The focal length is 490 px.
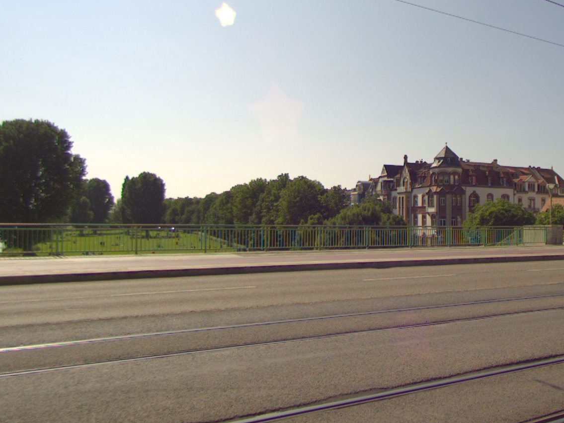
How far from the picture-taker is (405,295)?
8159 mm

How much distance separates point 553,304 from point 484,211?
67.6 meters

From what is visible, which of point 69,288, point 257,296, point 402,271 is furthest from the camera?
point 402,271

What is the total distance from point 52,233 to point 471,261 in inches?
568

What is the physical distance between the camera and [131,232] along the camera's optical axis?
18.7 m

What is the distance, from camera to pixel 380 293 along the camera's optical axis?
28.0 feet

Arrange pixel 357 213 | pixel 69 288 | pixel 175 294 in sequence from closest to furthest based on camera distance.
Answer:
1. pixel 175 294
2. pixel 69 288
3. pixel 357 213

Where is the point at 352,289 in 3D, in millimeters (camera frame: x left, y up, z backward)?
(-1430, -1527, -9822)

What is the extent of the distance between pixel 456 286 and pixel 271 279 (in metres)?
4.57

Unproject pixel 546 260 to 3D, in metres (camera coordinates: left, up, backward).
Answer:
(-9.82, -1.75, -16.89)

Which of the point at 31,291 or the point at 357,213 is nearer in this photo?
the point at 31,291

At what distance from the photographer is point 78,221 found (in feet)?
59.7

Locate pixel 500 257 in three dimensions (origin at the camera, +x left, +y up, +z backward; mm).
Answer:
(-8708, -1784, -18504)

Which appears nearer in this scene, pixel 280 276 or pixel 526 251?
pixel 280 276

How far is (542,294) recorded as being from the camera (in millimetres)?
8398

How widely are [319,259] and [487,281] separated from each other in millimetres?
5931

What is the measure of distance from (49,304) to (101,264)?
549cm

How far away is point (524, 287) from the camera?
9175mm

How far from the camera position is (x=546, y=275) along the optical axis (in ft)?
39.1

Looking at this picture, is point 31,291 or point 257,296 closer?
point 257,296

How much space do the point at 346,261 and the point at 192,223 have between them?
6.57 meters

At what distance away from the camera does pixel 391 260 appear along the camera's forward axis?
16.7 meters

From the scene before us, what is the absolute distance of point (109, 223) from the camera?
60.6 ft
